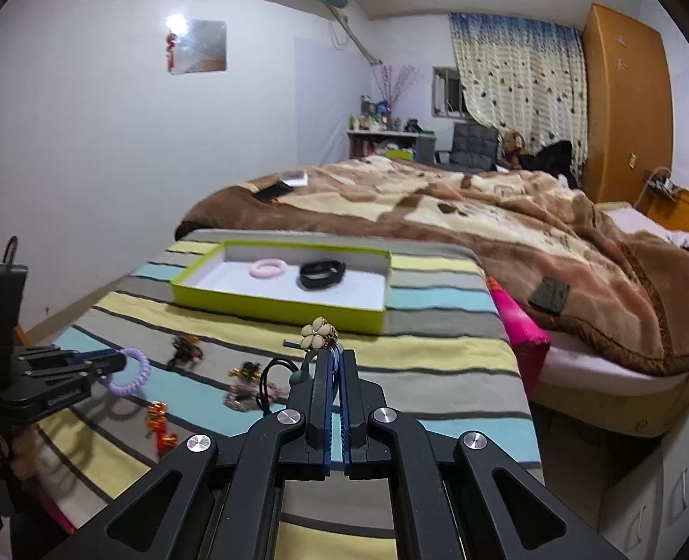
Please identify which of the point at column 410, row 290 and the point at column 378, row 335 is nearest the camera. The point at column 378, row 335
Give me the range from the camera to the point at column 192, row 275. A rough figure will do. Roughly 38 cm
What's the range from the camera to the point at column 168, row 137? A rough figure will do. Roughly 127 cm
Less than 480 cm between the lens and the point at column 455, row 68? Yes
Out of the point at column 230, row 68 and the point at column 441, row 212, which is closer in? The point at column 441, row 212
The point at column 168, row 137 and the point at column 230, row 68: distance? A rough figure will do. Roughly 63 cm
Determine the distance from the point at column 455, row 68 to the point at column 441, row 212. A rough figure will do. Roughly 226 cm
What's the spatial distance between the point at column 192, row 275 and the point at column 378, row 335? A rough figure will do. Roughly 28 cm
